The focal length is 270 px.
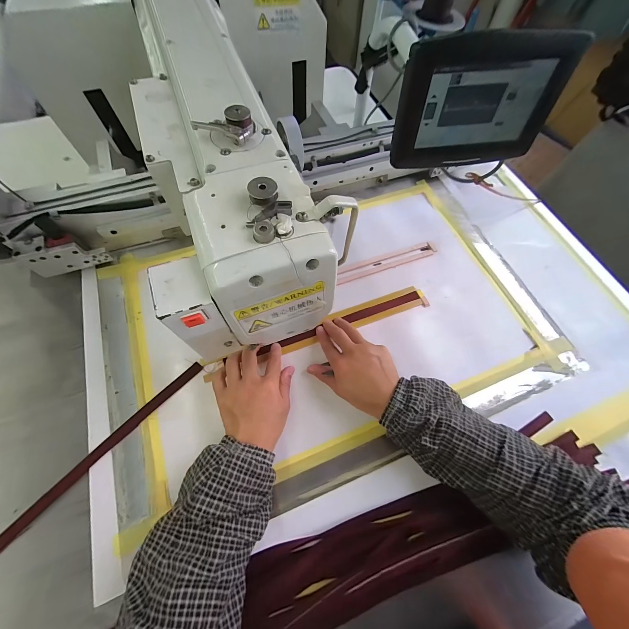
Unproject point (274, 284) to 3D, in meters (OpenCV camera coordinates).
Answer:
(-0.034, -0.025, 0.232)

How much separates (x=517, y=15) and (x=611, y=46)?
476 mm

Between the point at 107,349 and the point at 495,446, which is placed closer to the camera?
the point at 495,446

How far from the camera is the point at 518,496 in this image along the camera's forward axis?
0.311 metres

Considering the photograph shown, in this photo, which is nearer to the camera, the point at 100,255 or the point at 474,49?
the point at 474,49

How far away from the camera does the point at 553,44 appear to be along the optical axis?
12.00 inches

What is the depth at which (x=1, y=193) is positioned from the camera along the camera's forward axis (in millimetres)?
413

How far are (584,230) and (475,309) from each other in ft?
4.148

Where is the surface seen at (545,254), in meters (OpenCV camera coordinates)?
(0.459, -0.119, 0.546)

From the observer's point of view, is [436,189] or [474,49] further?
[436,189]

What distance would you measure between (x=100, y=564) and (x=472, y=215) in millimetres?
863

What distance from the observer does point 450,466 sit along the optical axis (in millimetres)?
351

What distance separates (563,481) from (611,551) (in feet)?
0.205

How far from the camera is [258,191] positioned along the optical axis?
0.230 m

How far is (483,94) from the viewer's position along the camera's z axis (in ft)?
1.113

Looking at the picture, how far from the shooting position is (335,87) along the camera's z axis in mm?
1042

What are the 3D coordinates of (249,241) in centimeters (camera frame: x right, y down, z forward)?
(-5.3, -6.0, 22.5)

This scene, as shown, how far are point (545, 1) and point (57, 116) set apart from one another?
6.108ft

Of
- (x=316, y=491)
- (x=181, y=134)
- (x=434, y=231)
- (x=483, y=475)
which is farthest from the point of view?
(x=434, y=231)

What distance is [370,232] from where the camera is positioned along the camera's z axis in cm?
56.2

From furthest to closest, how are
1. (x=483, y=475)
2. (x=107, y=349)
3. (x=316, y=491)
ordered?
1. (x=107, y=349)
2. (x=316, y=491)
3. (x=483, y=475)

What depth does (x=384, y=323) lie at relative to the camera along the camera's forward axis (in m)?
0.497

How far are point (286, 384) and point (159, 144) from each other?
0.331 metres
